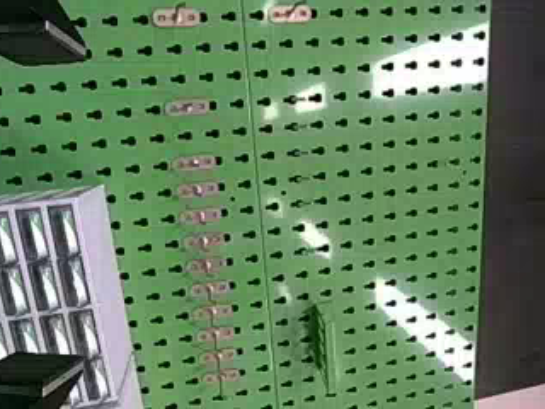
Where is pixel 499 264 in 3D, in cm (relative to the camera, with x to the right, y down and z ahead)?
(57.2, 15.3, 93.1)

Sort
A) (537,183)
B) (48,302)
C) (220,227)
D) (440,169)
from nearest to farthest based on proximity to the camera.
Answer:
1. (48,302)
2. (220,227)
3. (440,169)
4. (537,183)

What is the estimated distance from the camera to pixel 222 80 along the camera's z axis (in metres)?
0.652

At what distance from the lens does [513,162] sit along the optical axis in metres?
0.878

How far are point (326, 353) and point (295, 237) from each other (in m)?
0.238

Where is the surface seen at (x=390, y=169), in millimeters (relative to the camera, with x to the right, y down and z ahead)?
(244, -72, 763)

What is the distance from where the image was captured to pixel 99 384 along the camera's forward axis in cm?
55.4

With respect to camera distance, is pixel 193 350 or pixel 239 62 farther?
pixel 193 350

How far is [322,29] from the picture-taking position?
0.670m

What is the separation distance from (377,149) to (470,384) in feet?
2.081

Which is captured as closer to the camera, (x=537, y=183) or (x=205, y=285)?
(x=205, y=285)

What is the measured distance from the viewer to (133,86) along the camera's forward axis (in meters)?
0.625

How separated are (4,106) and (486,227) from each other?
1.032 m

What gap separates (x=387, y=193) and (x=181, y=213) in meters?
0.420

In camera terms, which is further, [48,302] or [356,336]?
[356,336]

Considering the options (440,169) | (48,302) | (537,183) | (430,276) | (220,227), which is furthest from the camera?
(537,183)

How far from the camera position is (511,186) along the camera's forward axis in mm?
891

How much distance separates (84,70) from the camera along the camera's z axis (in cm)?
60.5

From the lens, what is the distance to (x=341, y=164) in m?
0.726

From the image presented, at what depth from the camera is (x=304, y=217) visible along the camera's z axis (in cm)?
73.1

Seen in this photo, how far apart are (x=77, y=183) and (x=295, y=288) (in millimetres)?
458

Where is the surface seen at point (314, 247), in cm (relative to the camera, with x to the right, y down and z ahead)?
(8.5, 8.9, 75.6)

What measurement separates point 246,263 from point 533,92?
0.760 metres
